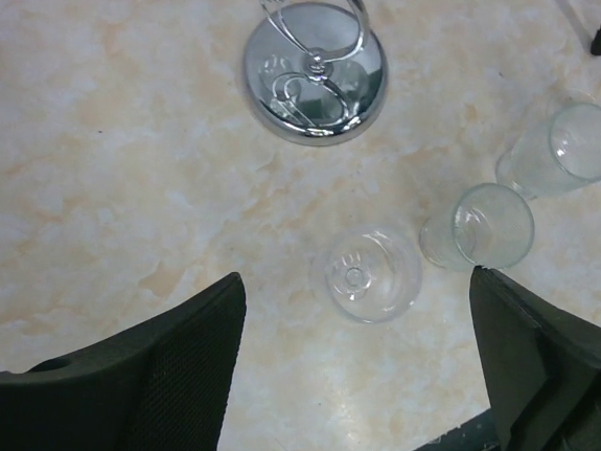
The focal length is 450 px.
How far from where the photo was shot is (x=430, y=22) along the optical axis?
18.57 inches

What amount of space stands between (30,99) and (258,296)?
0.936 feet

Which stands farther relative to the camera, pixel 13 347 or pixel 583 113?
pixel 13 347

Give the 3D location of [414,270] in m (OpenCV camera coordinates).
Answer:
(0.113, 0.045, 0.437)

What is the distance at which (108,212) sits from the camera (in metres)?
0.447

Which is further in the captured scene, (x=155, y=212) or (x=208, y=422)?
(x=155, y=212)

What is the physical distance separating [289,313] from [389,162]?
179 mm

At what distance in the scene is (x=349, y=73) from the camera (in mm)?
444

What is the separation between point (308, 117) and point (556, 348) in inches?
15.05

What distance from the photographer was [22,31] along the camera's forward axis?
0.472 m

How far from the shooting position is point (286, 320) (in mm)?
432

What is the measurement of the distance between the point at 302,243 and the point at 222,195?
90 mm

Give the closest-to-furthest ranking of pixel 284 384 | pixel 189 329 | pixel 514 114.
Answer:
1. pixel 189 329
2. pixel 284 384
3. pixel 514 114

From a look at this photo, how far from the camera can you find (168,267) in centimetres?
44.0

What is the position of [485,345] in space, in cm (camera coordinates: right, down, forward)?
(5.4, 3.5, 12.7)

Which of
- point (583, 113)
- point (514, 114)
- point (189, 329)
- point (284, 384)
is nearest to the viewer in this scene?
point (189, 329)

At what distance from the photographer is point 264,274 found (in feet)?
1.438

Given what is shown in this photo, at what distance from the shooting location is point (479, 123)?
0.456m

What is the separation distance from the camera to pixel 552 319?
9.4cm

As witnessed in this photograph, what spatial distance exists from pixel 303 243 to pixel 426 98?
19.9 centimetres

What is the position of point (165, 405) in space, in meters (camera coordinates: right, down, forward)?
(-0.025, 0.034, 0.089)

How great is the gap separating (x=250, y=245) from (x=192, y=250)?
5.3 cm
